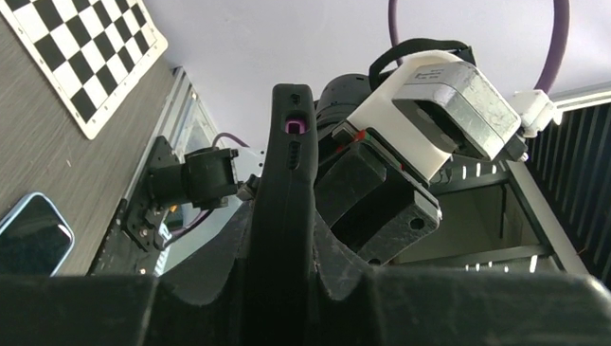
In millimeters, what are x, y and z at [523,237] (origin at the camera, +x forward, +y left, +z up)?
(4600, -2357, -695)

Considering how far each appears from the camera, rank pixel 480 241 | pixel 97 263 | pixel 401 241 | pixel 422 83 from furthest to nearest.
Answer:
1. pixel 480 241
2. pixel 97 263
3. pixel 401 241
4. pixel 422 83

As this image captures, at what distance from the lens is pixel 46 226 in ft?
1.335

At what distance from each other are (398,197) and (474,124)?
2.25 inches

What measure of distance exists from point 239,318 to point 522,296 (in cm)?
5.4

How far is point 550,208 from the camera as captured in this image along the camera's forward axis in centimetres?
436.1

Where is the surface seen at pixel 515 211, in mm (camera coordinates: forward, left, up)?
(4652, -2308, -423)

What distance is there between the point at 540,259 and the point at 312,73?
4337 millimetres

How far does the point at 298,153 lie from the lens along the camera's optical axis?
4.07 inches

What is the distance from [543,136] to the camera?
14.092 ft

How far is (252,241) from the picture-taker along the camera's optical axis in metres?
0.086

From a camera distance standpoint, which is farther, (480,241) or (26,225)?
(480,241)

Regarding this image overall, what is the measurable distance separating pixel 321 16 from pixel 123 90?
0.386 m

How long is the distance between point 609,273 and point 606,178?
0.822 meters

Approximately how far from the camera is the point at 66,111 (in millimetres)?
477

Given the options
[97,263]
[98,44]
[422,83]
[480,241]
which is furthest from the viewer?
[480,241]

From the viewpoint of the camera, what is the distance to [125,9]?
25.54 inches

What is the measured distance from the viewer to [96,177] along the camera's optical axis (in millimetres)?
511

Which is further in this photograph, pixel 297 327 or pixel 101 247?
pixel 101 247

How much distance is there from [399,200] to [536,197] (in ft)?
15.901

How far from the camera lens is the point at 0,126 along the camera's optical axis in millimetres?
382

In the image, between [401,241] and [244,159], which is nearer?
[401,241]

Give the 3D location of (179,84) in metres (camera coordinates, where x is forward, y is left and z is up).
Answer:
(0.799, 0.254, 0.177)
